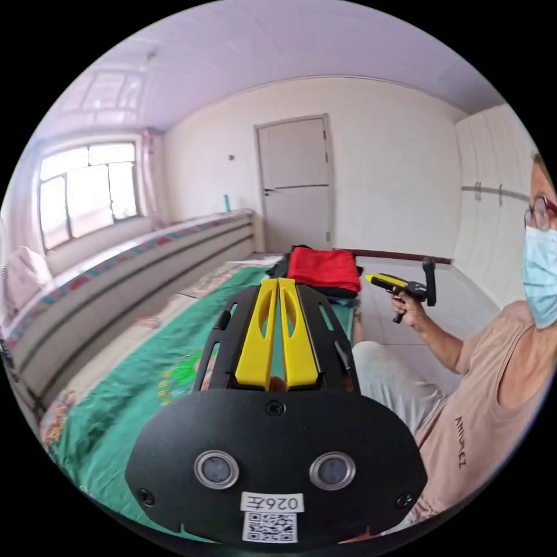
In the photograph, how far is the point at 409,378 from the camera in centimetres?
34.3

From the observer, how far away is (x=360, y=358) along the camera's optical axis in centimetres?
44.9

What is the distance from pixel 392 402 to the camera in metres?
0.299

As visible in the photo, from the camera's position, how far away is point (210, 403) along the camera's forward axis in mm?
46

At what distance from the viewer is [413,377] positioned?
34.1 centimetres

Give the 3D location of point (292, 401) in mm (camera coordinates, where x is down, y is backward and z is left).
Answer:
(41, -49, -5)

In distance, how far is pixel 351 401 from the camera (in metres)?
0.047

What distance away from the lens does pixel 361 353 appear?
46.2 centimetres

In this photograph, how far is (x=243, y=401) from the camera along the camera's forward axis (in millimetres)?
48

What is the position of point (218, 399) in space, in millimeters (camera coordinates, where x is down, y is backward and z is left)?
(41, -48, 22)

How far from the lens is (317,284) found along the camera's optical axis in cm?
77.9
